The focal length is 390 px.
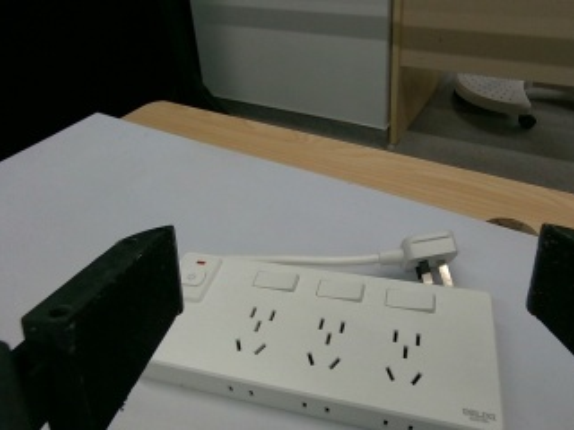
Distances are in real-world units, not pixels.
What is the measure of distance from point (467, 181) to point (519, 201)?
54 mm

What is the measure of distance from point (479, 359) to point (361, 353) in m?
0.064

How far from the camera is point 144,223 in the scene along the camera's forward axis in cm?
37.2

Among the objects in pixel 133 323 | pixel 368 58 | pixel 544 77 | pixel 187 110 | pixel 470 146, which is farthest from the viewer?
pixel 470 146

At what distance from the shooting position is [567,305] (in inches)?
3.14

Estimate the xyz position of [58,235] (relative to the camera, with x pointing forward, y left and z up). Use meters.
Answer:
(0.377, 0.209, -0.019)

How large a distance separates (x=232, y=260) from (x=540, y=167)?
54.80 inches

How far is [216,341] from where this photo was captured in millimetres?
236

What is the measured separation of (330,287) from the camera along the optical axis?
25.2cm

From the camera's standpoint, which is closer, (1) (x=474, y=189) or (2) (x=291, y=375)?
(2) (x=291, y=375)

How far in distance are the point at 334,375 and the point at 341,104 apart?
1424 millimetres

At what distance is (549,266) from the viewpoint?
0.279 feet

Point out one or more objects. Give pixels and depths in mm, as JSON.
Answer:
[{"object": "white plug", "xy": [431, 249], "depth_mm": 255}]

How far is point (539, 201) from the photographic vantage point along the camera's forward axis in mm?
350

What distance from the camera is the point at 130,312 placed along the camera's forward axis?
73 mm

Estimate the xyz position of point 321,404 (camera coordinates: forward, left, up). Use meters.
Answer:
(0.205, -0.019, -0.100)

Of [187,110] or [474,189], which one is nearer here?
[474,189]

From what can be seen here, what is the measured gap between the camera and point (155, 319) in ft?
0.269
